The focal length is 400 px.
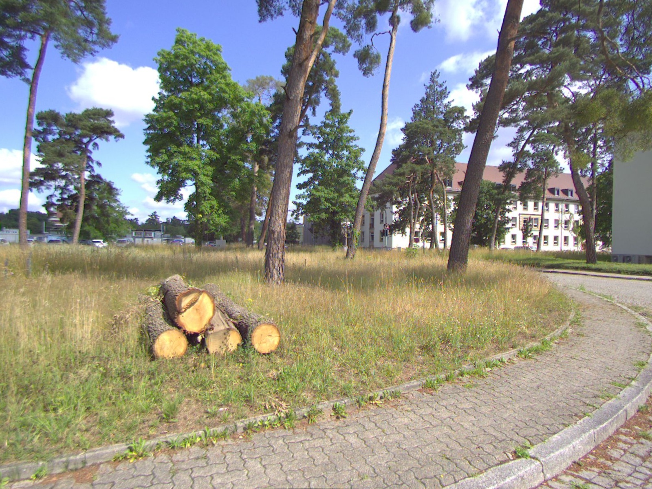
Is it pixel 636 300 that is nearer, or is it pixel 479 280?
pixel 479 280

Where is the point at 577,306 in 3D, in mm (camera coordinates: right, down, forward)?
(5930, 1410, 9666)

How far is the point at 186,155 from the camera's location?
34751 millimetres

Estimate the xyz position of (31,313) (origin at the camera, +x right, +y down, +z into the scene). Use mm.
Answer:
(-3449, 775, 4578)

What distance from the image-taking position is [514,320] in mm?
6860

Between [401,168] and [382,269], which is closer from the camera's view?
[382,269]

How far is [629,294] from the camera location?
524 inches

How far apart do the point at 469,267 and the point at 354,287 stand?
651 centimetres

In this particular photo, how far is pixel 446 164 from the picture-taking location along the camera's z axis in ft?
163

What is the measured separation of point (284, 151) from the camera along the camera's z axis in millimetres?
9236

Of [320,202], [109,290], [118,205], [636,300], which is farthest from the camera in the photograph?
[118,205]

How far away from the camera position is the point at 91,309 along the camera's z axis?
4893mm

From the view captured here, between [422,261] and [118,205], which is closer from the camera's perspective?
[422,261]

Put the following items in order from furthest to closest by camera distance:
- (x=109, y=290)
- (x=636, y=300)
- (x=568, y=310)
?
(x=636, y=300) → (x=568, y=310) → (x=109, y=290)

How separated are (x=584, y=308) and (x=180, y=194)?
3168 centimetres

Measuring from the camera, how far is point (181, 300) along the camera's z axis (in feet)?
14.0

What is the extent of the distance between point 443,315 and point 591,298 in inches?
306

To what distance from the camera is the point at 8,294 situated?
4618mm

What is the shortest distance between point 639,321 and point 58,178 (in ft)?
144

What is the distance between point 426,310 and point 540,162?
6488 centimetres

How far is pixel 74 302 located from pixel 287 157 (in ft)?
18.5

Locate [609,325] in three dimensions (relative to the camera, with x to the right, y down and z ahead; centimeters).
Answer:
(519, 143, 754)

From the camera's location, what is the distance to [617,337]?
660 cm
